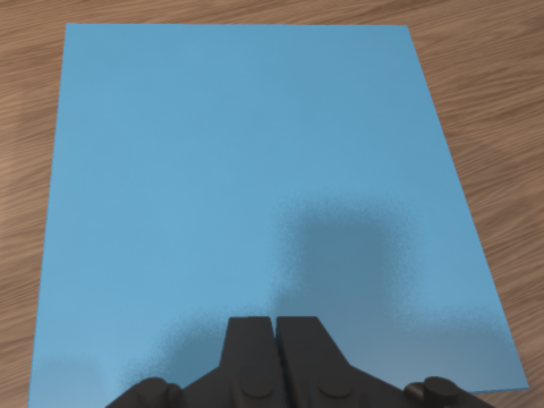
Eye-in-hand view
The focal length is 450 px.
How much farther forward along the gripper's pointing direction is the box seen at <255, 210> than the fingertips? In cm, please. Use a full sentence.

The gripper's remaining advance to be level with the box seen at <255, 210> is 12.3 cm.

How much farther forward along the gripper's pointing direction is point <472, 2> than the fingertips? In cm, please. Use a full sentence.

The gripper's remaining advance to be level with point <472, 2> is 35.1 cm.

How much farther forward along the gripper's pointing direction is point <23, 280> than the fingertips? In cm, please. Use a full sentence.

The gripper's remaining advance to be level with point <23, 280> is 16.5 cm.

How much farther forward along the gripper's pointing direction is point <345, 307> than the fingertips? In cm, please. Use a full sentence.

The gripper's remaining advance to be level with point <345, 307> is 9.7 cm.

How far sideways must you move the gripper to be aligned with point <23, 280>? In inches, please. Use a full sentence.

The TCP must translate sideways to align with point <23, 280>, by 5.1 in left.

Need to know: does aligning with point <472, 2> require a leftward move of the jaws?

No

